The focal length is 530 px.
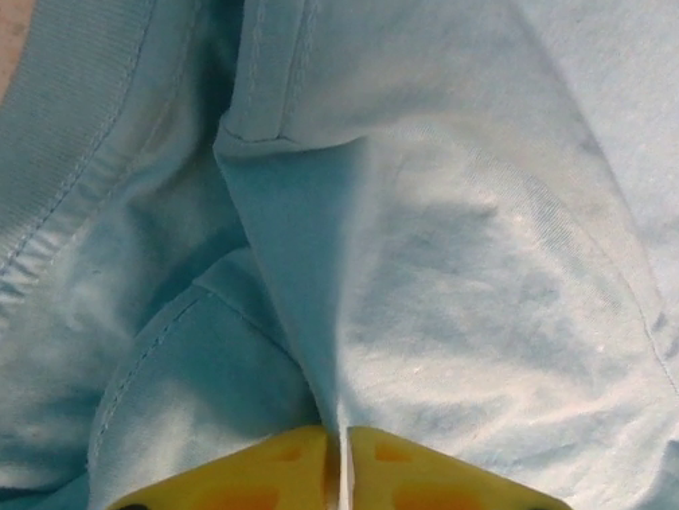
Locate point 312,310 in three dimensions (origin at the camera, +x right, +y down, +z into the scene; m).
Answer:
(-0.005, 0.010, 0.096)

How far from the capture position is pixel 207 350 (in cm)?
10.3

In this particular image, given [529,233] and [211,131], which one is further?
[529,233]

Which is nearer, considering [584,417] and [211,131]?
[211,131]

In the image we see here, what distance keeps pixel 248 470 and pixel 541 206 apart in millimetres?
98

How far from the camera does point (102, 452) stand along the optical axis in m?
0.099

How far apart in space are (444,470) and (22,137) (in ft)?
0.316

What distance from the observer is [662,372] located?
171 mm

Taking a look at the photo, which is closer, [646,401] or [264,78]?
[264,78]

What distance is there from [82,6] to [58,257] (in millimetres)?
50

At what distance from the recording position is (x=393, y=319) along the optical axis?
0.118 m

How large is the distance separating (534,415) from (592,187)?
0.222 feet

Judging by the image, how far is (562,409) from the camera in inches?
6.22

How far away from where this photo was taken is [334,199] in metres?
0.105

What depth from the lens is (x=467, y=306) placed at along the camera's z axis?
0.130 meters

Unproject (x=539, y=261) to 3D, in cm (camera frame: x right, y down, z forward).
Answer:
(5.2, 0.2, 13.8)

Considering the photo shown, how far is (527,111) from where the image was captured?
12.3cm
